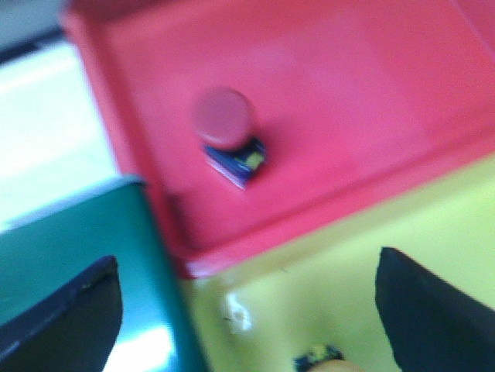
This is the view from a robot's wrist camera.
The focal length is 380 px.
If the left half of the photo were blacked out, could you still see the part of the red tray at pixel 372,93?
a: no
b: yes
b
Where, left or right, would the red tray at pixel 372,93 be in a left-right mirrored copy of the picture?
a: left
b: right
a
